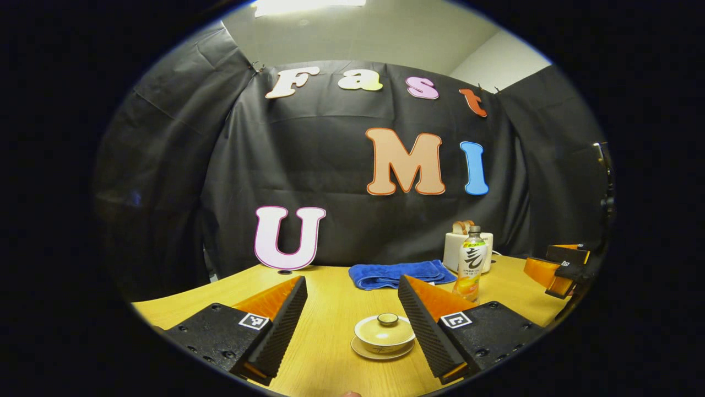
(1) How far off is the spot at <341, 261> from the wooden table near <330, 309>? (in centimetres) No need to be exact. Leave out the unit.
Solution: 40
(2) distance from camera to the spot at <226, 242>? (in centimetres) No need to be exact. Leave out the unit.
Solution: 63
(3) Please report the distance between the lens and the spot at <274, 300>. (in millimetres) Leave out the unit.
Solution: 97
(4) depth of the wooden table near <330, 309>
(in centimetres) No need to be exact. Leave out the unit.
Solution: 34
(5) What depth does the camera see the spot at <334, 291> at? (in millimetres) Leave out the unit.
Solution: 453
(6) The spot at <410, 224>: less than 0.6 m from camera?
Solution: no
